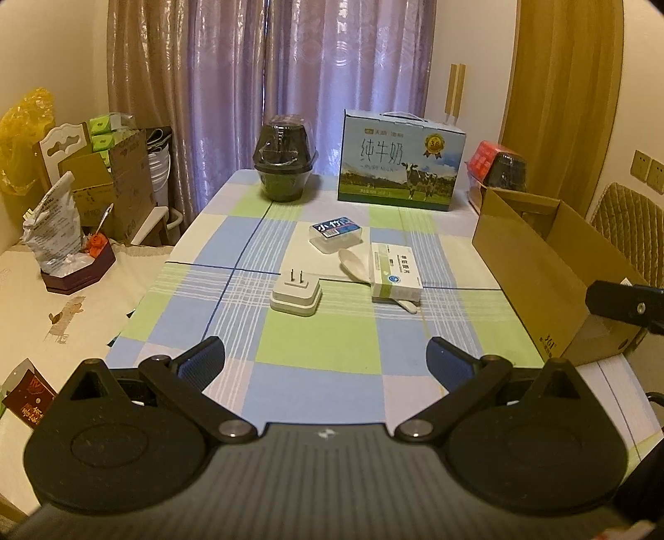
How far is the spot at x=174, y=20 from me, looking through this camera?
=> Estimated at 110.9 cm.
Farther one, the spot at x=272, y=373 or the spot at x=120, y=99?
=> The spot at x=120, y=99 is further.
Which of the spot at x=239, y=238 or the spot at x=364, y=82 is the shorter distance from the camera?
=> Should be the spot at x=239, y=238.
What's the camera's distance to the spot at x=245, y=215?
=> Its depth is about 63.2 cm.
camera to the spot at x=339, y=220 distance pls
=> It's roughly 57.4 cm from the lens.
